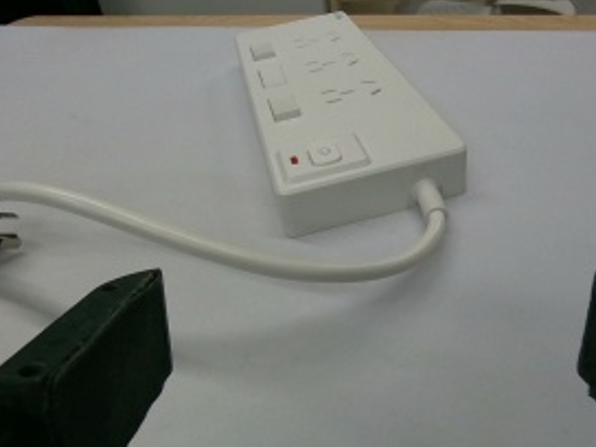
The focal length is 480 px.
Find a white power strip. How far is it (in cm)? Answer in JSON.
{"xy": [358, 139], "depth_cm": 22.3}
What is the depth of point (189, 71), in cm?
37.8
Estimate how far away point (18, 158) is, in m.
0.307
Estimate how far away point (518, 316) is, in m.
0.170
